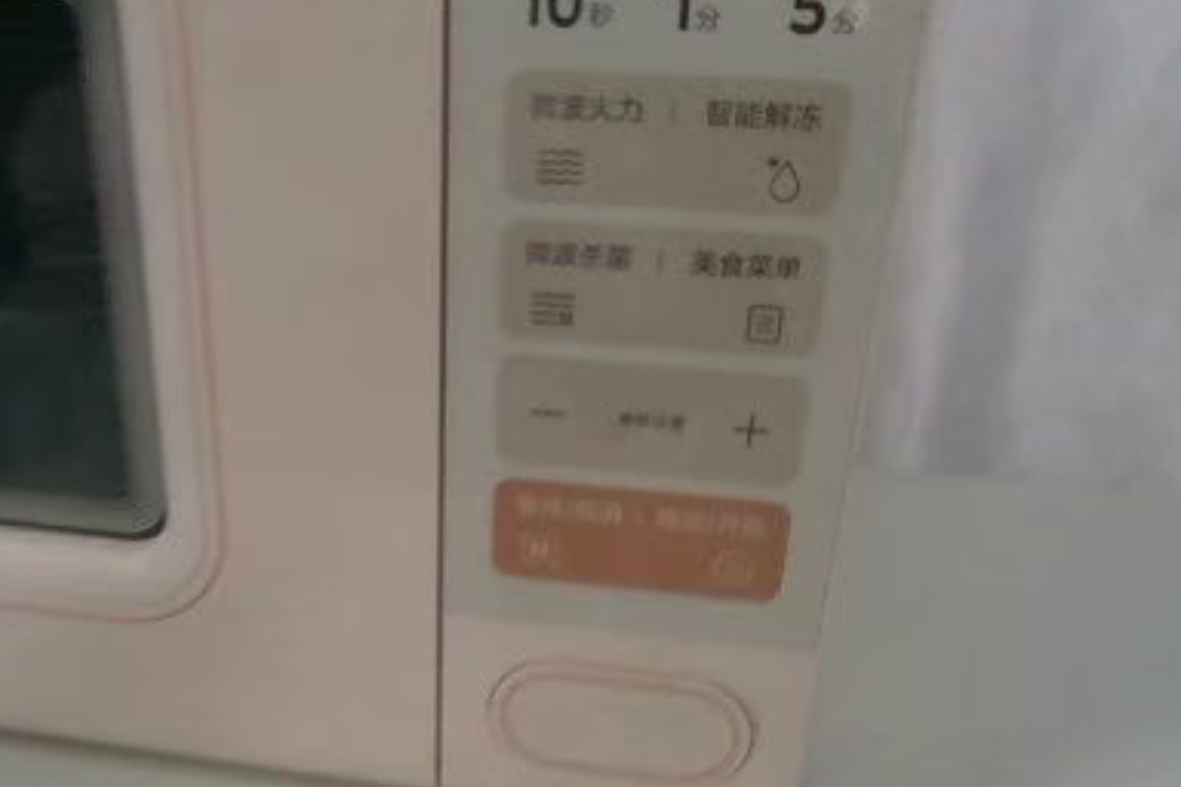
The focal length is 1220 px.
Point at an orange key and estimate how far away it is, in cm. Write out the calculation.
Pixel: (647, 542)
Endpoints: (493, 525), (784, 554)
Size in pixels = √((784 - 493)² + (554 - 525)²) = 292 px
Physical size ≈ 5.8 cm
Distance = focal length · physical size / size in pixels = 1220 · 5.8 / 292 = 24.2 cm
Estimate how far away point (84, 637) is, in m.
0.287
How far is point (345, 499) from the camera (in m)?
0.255
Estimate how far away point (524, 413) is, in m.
0.237
